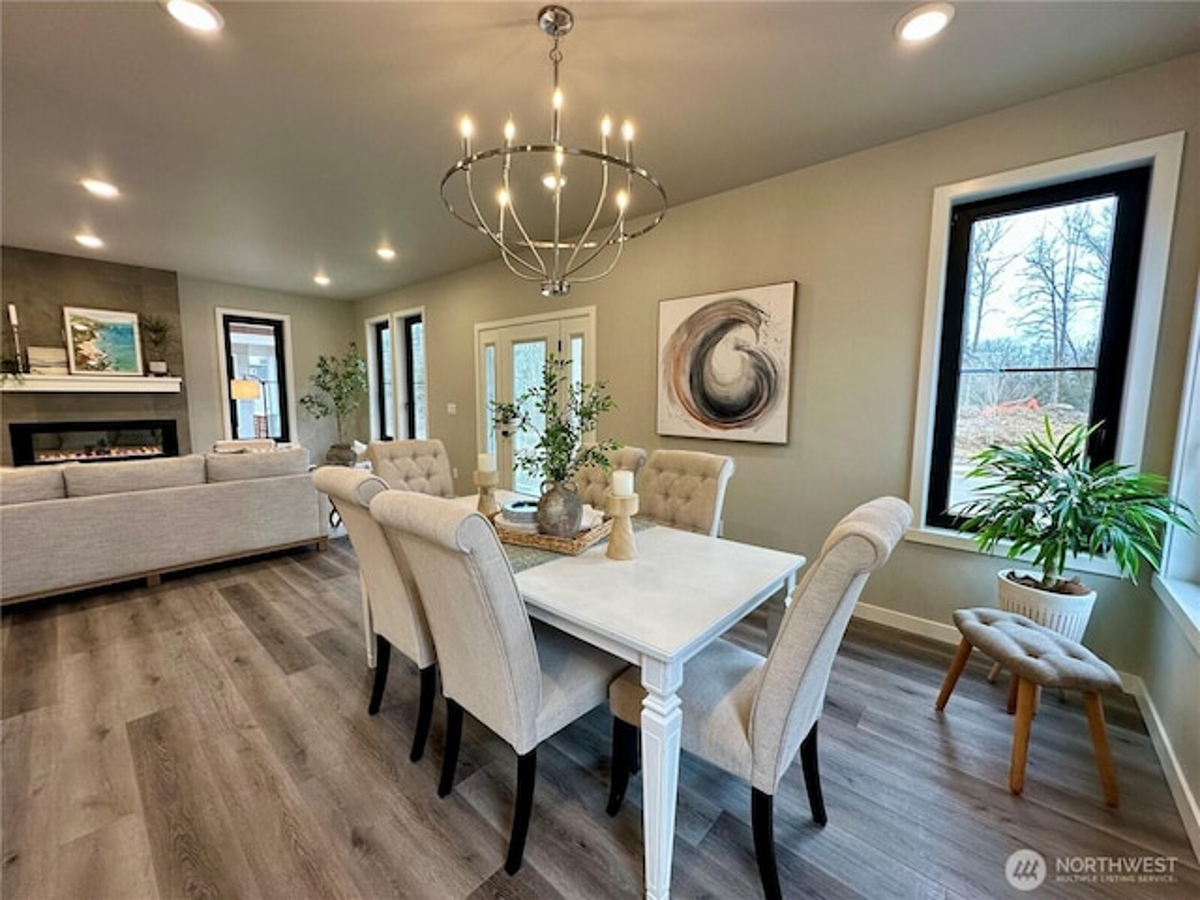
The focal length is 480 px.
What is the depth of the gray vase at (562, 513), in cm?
187.6
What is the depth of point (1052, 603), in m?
1.949
